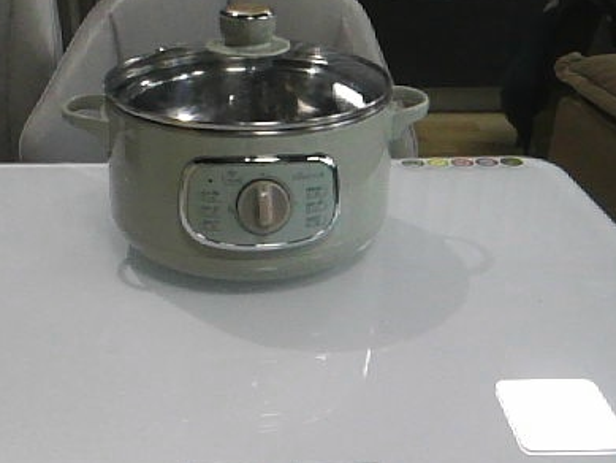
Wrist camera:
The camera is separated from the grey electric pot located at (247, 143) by 56cm.
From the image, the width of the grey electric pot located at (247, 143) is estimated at 26cm.
